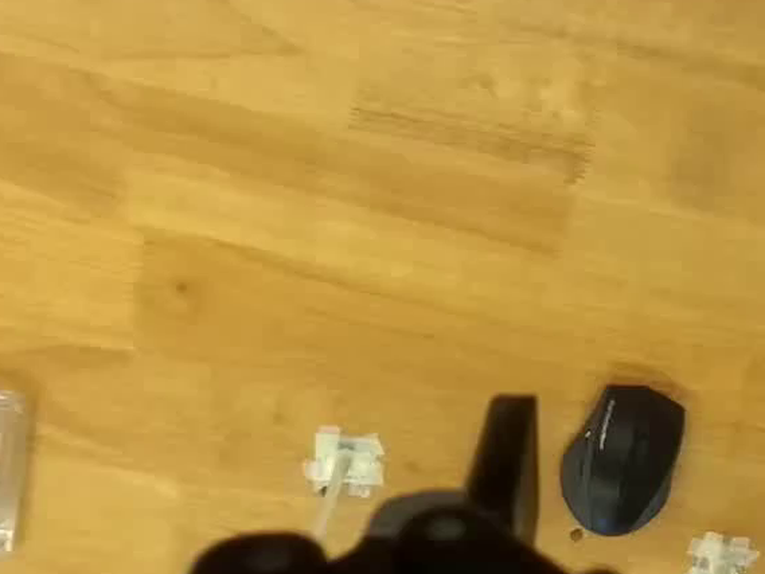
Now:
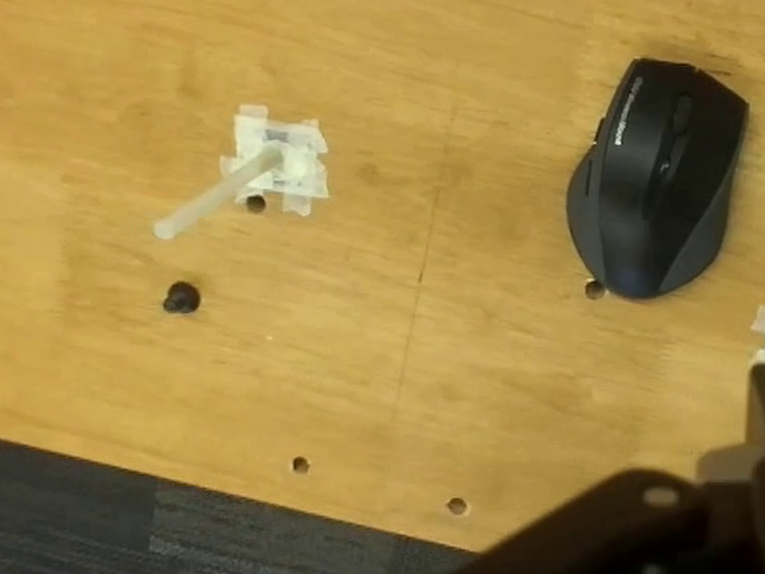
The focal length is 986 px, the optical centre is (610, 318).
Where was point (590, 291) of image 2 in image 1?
[574, 535]
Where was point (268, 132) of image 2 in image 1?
[340, 443]
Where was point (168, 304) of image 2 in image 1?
hidden
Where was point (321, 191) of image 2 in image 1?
[378, 480]
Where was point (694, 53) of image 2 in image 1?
[645, 380]
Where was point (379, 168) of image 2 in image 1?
[421, 463]
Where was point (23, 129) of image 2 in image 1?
[149, 449]
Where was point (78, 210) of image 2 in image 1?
[189, 502]
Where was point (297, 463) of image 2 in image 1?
out of view
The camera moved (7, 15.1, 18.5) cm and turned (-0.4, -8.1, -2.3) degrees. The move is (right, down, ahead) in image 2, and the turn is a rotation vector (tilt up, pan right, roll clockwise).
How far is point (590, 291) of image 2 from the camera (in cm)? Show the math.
In image 1: (574, 535)
Lens distortion: small
Without the rotation = (574, 535) rotated by (0.4, 8.1, 2.3) degrees = (705, 530)
Disparity in y = 530 - 291 = 239 px
Pixels from centre = 530 - 318 = 212 px
Depth = (focal length × move down - pixels from centre × move ahead) / disparity = (986 × 15.1 - 212 × 18.5) / 239 = (14888.6 - 3922) / 239 = 10966.6 / 239 = 45.9 cm
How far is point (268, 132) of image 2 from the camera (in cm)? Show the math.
In image 1: (340, 443)
Lens distortion: small
Without the rotation = (340, 443) rotated by (0.4, 8.1, 2.3) degrees = (481, 425)
Disparity in y = 425 - 132 = 293 px
Pixels from centre = 425 - 318 = 107 px
Depth = (focal length × move down - pixels from centre × move ahead) / disparity = (986 × 15.1 - 107 × 18.5) / 293 = (14888.6 - 1979.5) / 293 = 12909.1 / 293 = 44.1 cm
